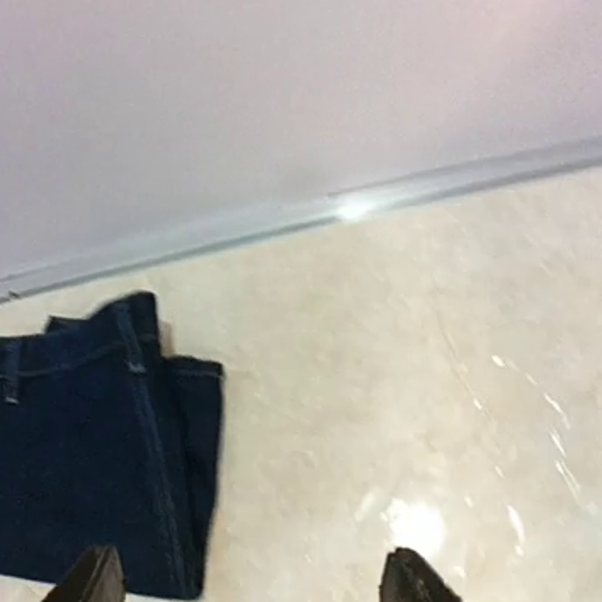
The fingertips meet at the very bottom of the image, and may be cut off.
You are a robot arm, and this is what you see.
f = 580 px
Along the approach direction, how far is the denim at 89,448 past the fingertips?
The denim at 89,448 is 26.5 centimeters ahead.
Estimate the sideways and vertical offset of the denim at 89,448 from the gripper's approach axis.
It's 12.4 centimeters left and 20.8 centimeters down.
